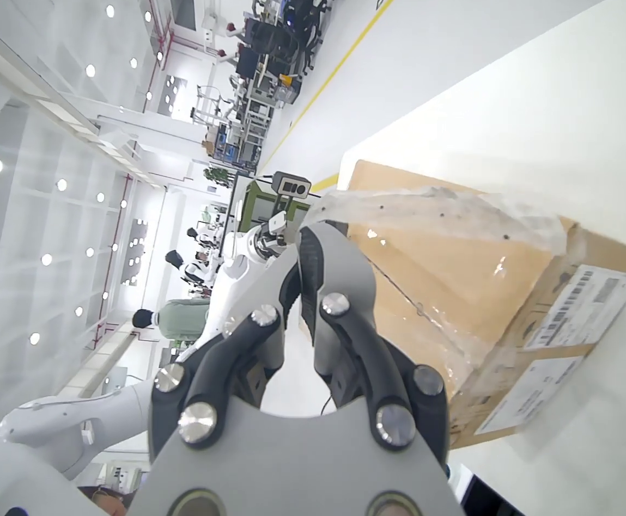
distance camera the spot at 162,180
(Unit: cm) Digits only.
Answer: 649.0
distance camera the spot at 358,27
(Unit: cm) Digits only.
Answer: 253.6
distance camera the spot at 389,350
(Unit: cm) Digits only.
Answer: 8.1
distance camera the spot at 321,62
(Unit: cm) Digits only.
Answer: 343.4
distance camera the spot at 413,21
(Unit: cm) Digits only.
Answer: 170.4
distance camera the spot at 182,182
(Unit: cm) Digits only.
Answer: 649.5
